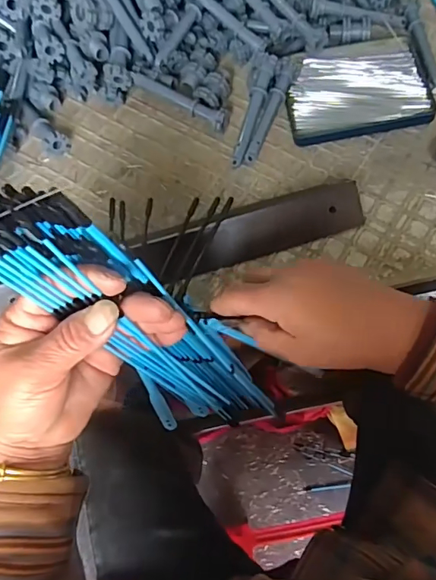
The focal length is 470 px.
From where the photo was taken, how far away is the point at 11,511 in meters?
0.275

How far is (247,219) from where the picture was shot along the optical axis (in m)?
0.375

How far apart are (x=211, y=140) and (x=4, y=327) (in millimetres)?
253

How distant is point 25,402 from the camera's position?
0.262 meters

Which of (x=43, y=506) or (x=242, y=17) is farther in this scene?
(x=242, y=17)

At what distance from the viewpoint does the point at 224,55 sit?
469 millimetres

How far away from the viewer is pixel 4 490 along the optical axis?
27.3 centimetres

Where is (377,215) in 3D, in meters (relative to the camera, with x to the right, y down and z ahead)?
(0.134, -0.060, 0.381)

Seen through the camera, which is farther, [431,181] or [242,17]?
[242,17]

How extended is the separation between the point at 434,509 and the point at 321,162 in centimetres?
34.4

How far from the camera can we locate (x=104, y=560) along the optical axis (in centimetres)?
45.9

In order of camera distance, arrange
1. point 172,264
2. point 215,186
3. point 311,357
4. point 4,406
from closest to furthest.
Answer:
point 4,406 < point 311,357 < point 172,264 < point 215,186

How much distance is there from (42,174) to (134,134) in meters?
0.087

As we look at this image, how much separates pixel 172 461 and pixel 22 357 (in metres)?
0.322

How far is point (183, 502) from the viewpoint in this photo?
1.695 feet

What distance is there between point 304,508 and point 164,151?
0.833m

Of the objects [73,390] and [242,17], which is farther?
[242,17]

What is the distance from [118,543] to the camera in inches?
18.08

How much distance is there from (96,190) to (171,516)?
0.336m

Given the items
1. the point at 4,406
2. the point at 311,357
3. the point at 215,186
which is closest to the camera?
the point at 4,406

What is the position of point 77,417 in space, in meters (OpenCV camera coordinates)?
(-0.086, 0.082, 0.298)

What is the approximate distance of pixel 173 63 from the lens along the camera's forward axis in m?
0.457

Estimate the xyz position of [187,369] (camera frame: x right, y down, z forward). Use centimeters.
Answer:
(-2.2, 6.3, 36.1)
